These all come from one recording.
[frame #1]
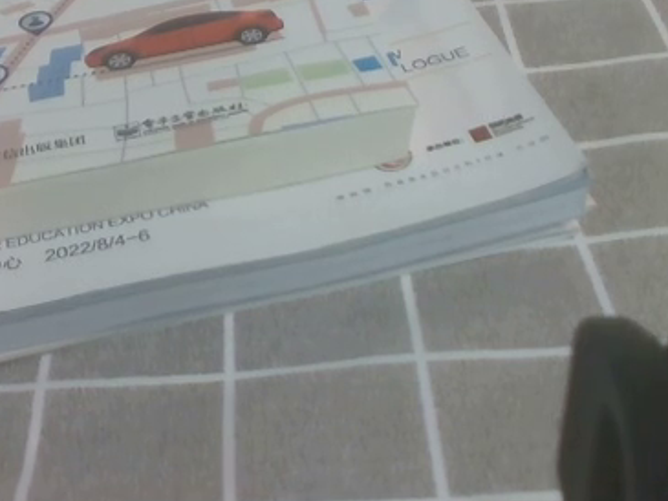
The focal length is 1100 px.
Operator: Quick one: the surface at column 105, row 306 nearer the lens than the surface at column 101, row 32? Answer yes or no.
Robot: yes
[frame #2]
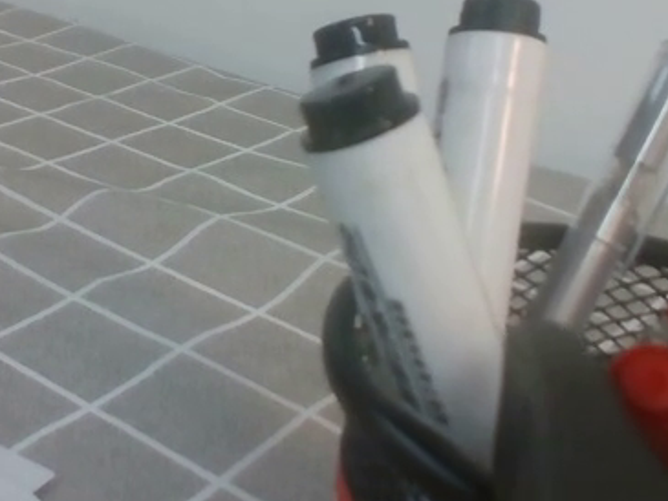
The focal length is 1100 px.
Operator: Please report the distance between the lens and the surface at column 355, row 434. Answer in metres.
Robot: around 0.164 metres
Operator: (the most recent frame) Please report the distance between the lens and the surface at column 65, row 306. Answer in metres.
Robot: around 0.358 metres
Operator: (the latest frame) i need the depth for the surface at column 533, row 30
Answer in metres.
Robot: around 0.183 metres
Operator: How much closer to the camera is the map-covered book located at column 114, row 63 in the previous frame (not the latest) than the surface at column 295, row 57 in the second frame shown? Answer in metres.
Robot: 0.276 metres
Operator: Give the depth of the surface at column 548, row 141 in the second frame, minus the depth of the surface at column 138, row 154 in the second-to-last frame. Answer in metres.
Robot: 0.242 metres
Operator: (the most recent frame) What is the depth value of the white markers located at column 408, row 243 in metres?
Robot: around 0.138 metres
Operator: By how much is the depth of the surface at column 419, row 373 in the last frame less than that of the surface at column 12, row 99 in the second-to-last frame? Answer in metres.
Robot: 0.158 metres
